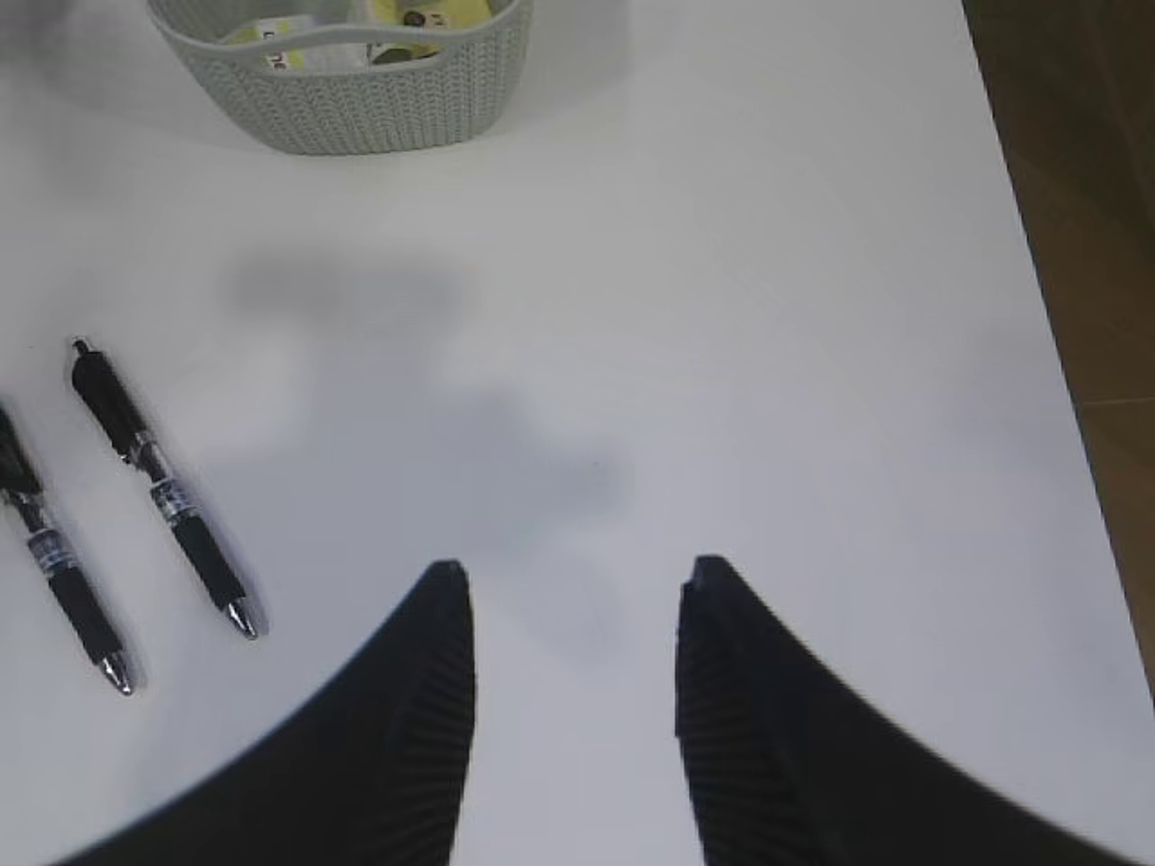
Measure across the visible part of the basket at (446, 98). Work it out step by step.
Actual span ≈ 13.0 cm
Opposite edges: (195, 77), (518, 77)
Span in pixels = 518 − 195 = 323 px
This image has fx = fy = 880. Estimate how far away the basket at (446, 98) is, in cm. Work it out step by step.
Depth = focal length × actual span / span in pixels = 880 × 13.0 / 323 = 35.4 cm
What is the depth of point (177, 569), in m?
0.35
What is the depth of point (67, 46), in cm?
42.6
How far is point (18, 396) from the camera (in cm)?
37.3
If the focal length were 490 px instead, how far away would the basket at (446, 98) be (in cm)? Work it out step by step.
Depth = focal length × actual span / span in pixels = 490 × 13.0 / 323 = 19.7 cm
